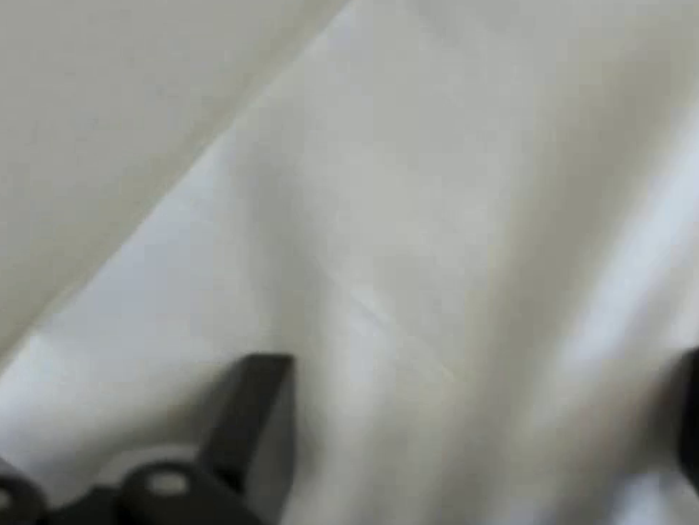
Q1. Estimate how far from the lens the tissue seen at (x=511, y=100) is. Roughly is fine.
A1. From the look of it, the tissue seen at (x=511, y=100) is 15 centimetres from the camera.

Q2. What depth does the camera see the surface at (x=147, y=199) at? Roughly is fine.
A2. Measured from the camera, the surface at (x=147, y=199) is 15 centimetres away.

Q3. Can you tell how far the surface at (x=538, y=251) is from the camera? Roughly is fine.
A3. Measured from the camera, the surface at (x=538, y=251) is 16 centimetres away.

